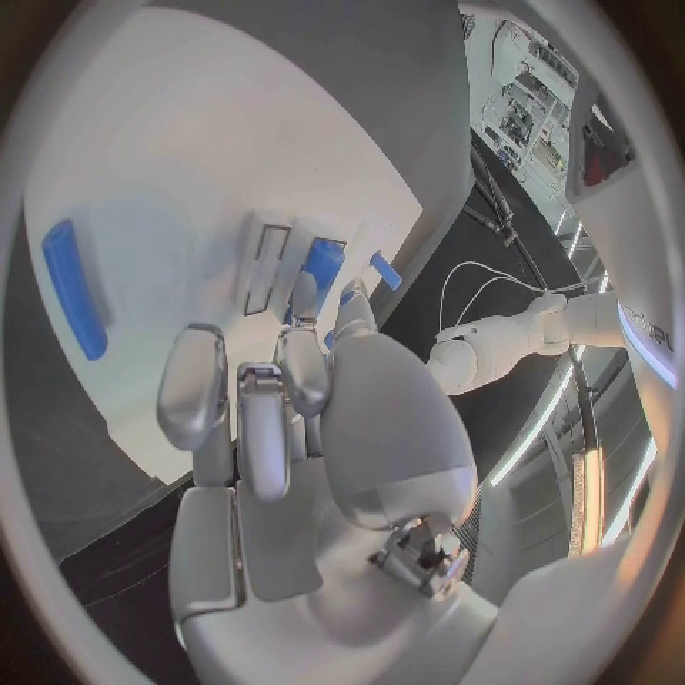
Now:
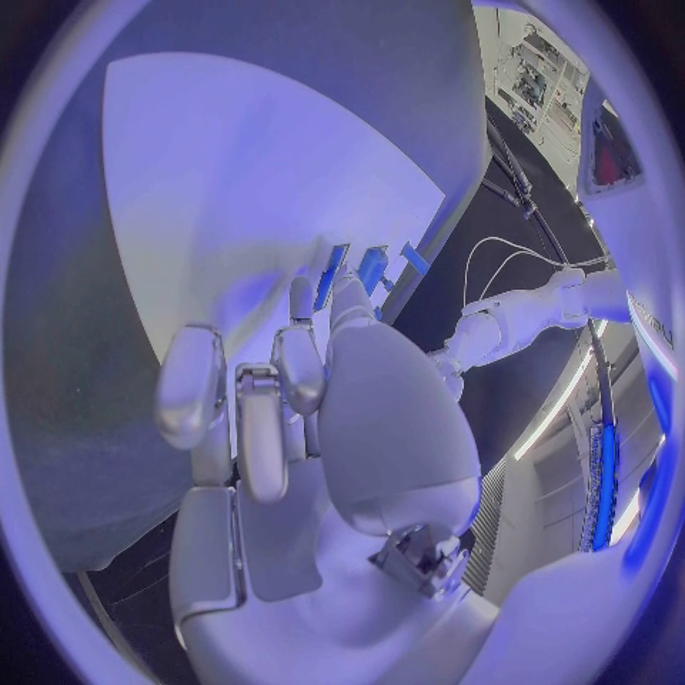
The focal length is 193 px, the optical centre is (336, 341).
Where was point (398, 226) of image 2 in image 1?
[367, 229]
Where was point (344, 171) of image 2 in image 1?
[288, 137]
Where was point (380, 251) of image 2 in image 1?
[334, 246]
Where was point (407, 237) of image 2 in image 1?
[378, 245]
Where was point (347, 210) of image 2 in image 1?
[294, 189]
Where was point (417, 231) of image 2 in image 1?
[391, 243]
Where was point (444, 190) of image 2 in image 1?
[422, 203]
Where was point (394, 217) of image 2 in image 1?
[361, 216]
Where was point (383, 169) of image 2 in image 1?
[343, 148]
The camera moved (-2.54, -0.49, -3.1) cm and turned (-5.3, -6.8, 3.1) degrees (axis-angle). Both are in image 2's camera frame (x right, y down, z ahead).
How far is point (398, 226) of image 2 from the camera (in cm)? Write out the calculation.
Match in image 1: (367, 229)
Lens distortion: too large to triangulate
Depth by eye ~ 20.7 cm
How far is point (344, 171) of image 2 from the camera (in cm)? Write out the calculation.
Match in image 1: (288, 137)
Lens distortion: too large to triangulate
Depth by eye ~ 10.0 cm
